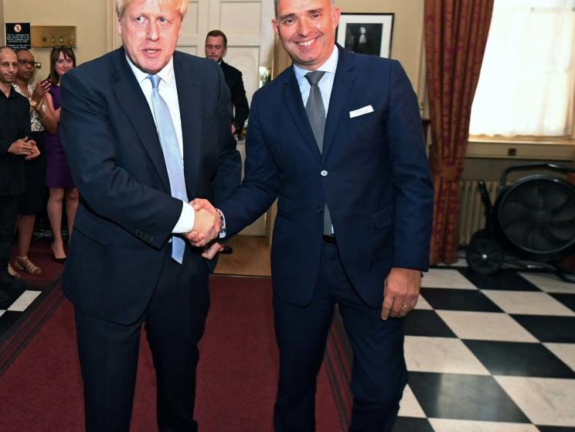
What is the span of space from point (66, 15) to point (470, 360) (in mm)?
4490

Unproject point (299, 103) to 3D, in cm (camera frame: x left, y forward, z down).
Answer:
(-3, 197, -32)

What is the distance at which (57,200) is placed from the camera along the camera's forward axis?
5192 millimetres

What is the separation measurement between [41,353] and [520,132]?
4.40 metres

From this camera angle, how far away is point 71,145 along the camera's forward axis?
176cm

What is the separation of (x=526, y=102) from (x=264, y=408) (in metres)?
4.12

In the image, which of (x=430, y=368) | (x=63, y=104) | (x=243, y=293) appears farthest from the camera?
(x=243, y=293)

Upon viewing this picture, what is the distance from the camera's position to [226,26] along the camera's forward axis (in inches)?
238

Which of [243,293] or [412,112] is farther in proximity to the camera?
[243,293]

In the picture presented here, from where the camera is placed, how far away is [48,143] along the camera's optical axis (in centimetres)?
505

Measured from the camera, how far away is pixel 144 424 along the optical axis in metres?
2.72

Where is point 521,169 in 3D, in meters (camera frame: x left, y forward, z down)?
(-1.93, 5.79, -0.38)

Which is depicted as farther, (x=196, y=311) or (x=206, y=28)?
(x=206, y=28)

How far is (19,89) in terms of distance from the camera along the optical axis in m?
4.42

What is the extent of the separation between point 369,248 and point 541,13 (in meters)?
4.69

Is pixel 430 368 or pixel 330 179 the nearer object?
pixel 330 179

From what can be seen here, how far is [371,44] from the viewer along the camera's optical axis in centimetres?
580

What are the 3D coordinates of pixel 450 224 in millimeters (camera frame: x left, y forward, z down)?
(-1334, 5704, 70)

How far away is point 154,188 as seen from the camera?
73.1 inches

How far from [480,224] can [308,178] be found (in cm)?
436

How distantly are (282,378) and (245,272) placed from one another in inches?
122

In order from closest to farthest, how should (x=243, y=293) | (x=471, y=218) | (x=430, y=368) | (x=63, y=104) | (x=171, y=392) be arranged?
(x=63, y=104)
(x=171, y=392)
(x=430, y=368)
(x=243, y=293)
(x=471, y=218)

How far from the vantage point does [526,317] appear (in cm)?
442
